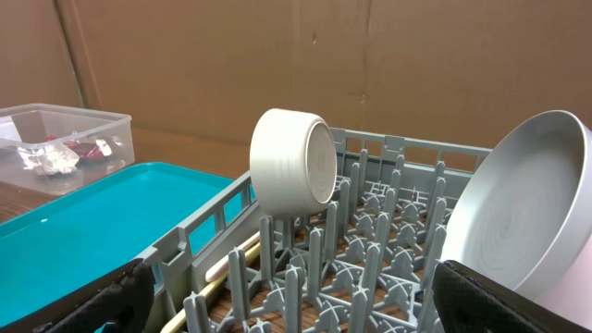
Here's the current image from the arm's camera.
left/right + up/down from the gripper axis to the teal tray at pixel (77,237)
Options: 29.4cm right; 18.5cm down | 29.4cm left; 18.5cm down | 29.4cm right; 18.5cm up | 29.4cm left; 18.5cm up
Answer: 29.4cm left; 18.5cm down
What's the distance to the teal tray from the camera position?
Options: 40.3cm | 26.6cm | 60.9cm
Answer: 40.3cm
